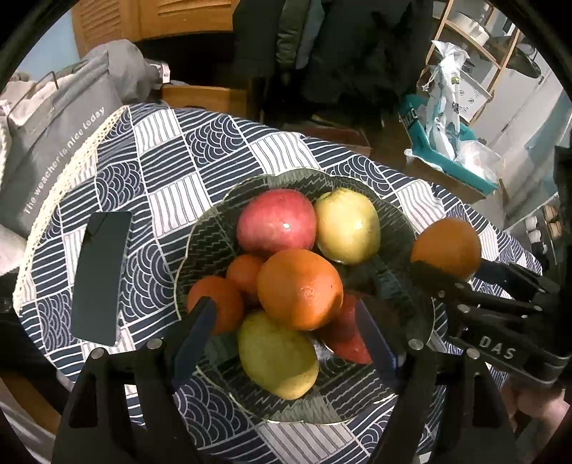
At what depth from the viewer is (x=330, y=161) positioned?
275 millimetres

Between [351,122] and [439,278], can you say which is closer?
[439,278]

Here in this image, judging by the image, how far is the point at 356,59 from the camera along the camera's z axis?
1.108 feet

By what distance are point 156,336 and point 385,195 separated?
0.313 meters

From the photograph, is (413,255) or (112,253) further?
(112,253)

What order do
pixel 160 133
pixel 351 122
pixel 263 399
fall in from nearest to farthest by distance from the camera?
1. pixel 263 399
2. pixel 160 133
3. pixel 351 122

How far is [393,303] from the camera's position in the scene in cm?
21.6

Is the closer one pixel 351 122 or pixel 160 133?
pixel 160 133

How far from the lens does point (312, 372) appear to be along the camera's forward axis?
145mm

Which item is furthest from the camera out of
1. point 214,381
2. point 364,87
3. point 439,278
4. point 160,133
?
point 364,87

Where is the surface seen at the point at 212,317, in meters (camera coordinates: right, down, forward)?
(-0.036, 0.039, 0.102)

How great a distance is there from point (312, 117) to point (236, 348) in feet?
2.457

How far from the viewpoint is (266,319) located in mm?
155

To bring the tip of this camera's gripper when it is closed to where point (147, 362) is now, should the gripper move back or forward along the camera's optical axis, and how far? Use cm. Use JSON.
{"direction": "back", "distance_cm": 7.1}

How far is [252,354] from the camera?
14.0 centimetres

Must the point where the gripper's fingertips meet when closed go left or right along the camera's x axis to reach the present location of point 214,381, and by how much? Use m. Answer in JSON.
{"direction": "left", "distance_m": 0.053}

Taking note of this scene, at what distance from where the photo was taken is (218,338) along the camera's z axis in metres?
0.184

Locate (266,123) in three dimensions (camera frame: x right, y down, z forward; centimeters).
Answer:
(-6.7, -43.2, 72.3)

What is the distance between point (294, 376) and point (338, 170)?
246 millimetres

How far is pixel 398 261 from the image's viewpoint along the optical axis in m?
0.223

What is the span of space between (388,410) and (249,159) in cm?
33.6

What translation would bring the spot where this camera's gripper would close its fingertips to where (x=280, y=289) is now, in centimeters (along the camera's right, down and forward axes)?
(-0.2, -0.3, 0.8)

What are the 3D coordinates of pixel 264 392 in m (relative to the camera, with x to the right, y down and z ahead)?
(-0.018, 0.137, 0.164)

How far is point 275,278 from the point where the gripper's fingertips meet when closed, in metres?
0.016

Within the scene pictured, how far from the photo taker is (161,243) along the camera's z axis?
8.26 inches

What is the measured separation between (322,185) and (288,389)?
0.200m

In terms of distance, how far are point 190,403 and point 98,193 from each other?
27.5cm
